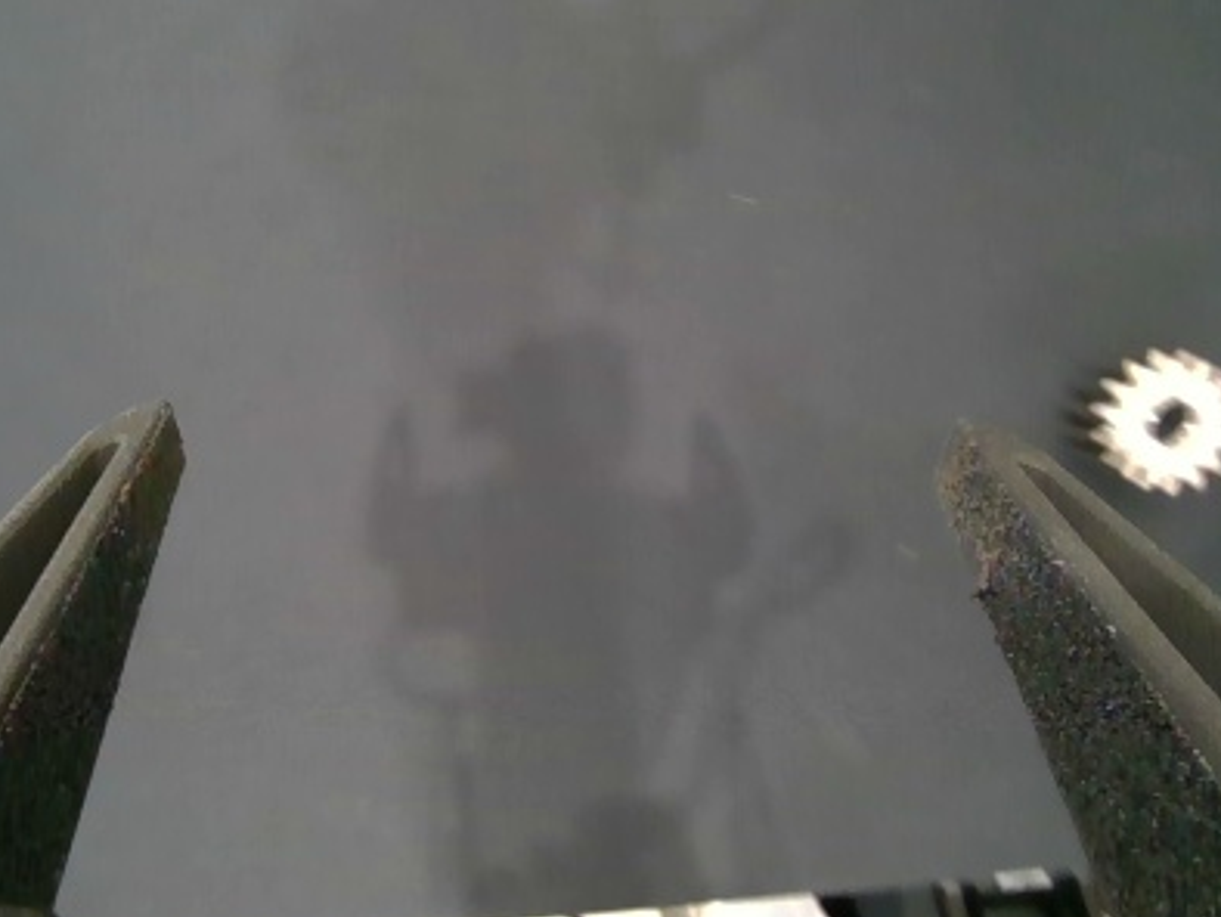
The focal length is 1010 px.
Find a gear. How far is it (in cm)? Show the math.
Location: (1169, 416)
Edges: (1125, 477), (1214, 370)
Span in the image = √((1214 - 1125)² + (477 - 370)²) = 139 px
Physical span ≈ 4.1 cm
Distance = focal length · physical span / span in the image = 1010 · 4.1 / 139 = 29.8 cm
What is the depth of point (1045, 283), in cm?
32.7
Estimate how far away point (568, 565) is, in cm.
35.3
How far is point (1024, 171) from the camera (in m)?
0.322
